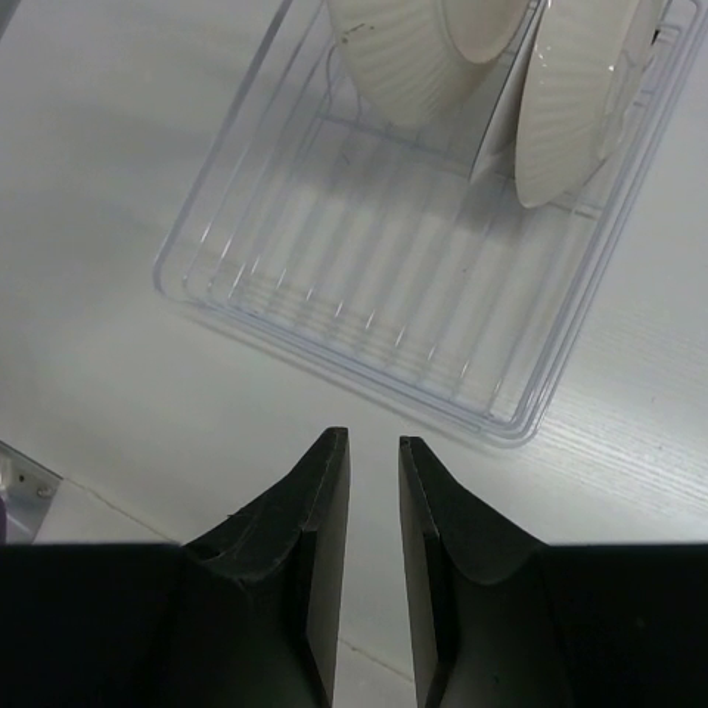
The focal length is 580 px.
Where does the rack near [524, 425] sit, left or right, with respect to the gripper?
right
